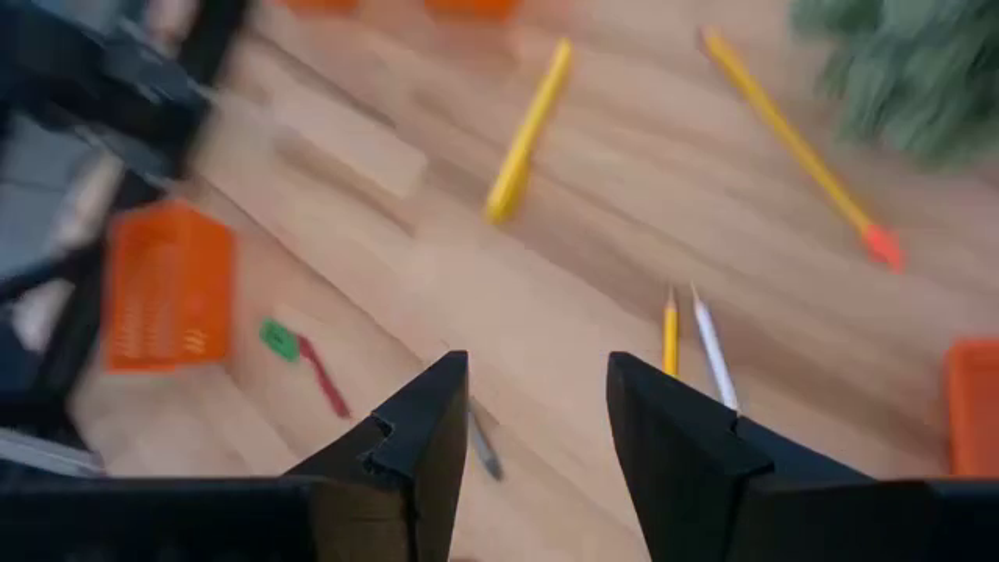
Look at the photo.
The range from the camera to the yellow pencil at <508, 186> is 14.0 in.
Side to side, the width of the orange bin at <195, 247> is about 4.9 in.
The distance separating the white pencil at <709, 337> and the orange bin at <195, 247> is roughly 17.1 in.
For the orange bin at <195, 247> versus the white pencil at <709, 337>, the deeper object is the orange bin.
